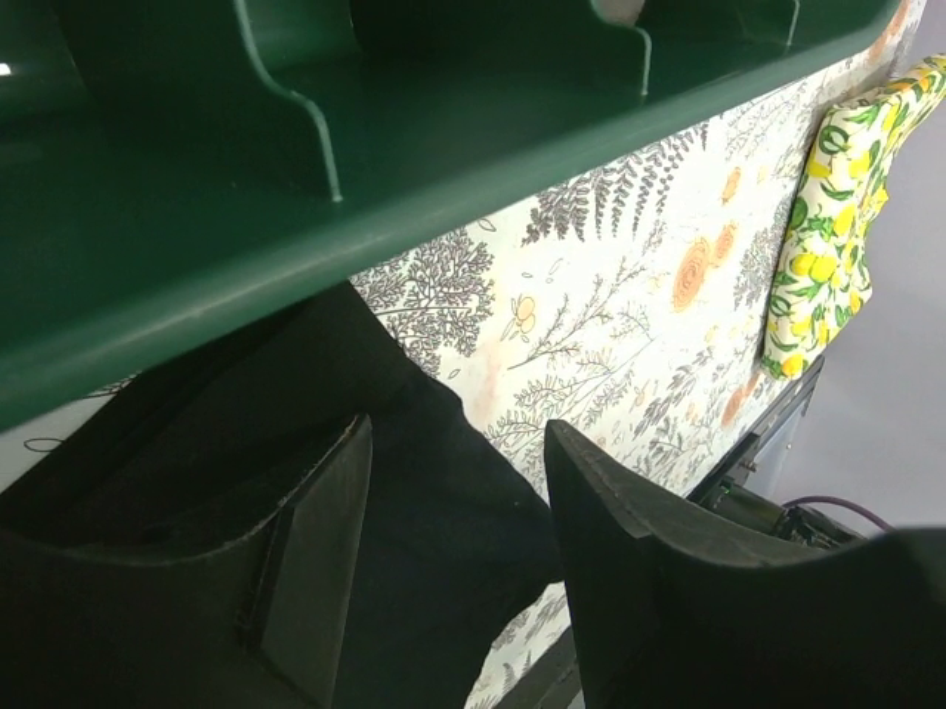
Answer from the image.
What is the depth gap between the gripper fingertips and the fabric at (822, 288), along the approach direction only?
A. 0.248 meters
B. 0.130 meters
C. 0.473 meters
A
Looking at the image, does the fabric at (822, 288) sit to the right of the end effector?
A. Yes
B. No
A
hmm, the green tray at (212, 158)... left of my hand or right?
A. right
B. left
B
